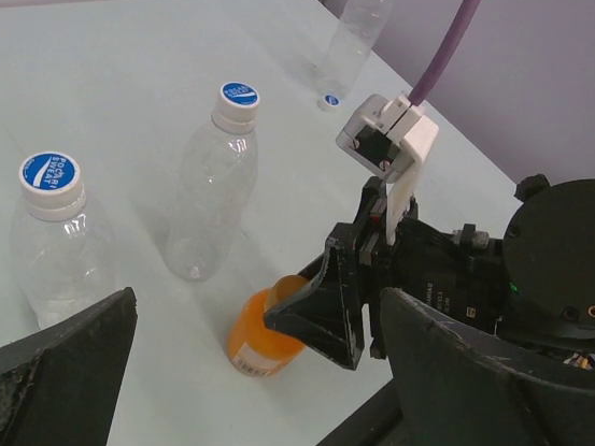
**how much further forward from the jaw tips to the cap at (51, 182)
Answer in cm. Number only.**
7.8

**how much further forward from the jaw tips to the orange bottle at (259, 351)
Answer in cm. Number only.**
7.4

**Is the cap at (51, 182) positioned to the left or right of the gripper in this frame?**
left

